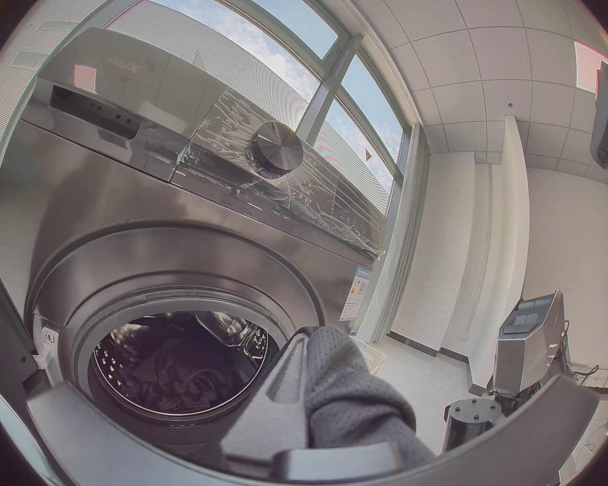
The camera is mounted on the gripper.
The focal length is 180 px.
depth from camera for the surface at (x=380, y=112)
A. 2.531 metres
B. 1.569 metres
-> B
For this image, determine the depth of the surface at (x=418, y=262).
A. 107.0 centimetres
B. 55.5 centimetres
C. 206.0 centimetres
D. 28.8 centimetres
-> C
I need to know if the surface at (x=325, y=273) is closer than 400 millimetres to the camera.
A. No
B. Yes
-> B
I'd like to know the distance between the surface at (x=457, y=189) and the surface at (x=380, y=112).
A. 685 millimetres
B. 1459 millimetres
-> B
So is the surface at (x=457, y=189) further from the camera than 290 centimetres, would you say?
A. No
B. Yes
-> A
